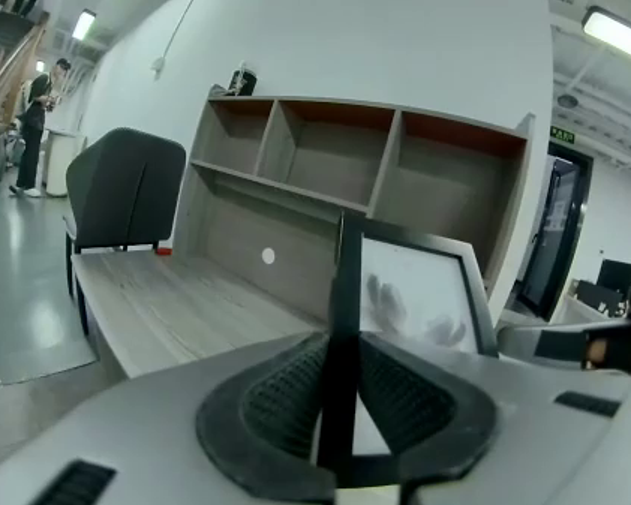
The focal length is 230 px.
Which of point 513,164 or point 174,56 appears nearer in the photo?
point 513,164

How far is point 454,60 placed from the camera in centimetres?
38.1

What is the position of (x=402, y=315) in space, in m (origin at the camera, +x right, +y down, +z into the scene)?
(0.053, 0.040, 0.132)

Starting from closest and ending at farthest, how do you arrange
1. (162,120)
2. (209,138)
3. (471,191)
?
1. (471,191)
2. (209,138)
3. (162,120)

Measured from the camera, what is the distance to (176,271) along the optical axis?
659mm

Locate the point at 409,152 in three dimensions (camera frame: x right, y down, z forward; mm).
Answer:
(224, -238, 474)

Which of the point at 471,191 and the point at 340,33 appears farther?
the point at 340,33

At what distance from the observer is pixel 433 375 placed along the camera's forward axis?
6.8cm

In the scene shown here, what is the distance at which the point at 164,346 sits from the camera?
38.3 cm

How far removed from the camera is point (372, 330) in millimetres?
128

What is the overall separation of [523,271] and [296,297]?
3955 millimetres

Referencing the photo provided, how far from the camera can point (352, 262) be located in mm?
138

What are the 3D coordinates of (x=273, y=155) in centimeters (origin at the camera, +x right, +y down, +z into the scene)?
(-11.4, -25.3, 55.7)

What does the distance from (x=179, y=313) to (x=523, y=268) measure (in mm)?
4259

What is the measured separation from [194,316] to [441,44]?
3.027 ft

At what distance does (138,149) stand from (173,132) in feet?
1.57

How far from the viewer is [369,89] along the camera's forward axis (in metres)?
0.49

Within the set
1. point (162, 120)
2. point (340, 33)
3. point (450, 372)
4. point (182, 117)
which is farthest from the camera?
point (162, 120)

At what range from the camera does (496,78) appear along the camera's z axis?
13.54 inches

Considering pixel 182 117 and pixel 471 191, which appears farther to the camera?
pixel 182 117

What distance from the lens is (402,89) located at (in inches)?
17.95

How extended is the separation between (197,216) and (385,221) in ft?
2.13

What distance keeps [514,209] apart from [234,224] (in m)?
0.77
